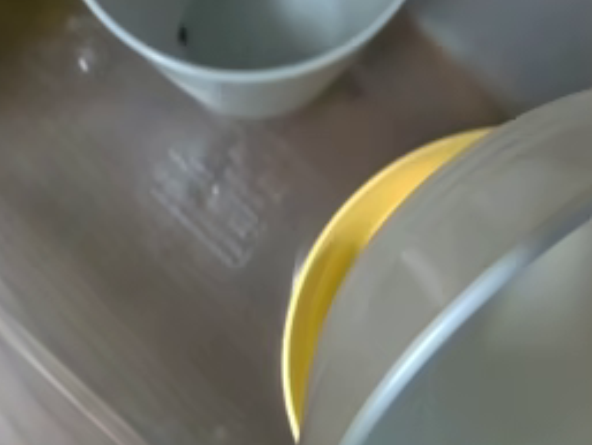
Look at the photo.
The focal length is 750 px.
Compare the point at (305, 215) with the point at (120, 21): which one is closer to the camera? Tell me briefly.
=> The point at (120, 21) is nearer the lens.
Compare the point at (524, 379) with the point at (233, 443): which one is closer to the camera? Tell me briefly.
=> The point at (524, 379) is nearer the lens.
Please estimate how far the point at (305, 215) lies from the point at (408, 77). Tell me briefly.
=> Estimated: 55 millimetres.
How far away from the viewer does the point at (408, 77) sit? Tell me briefly.
=> It's roughly 241 millimetres from the lens.
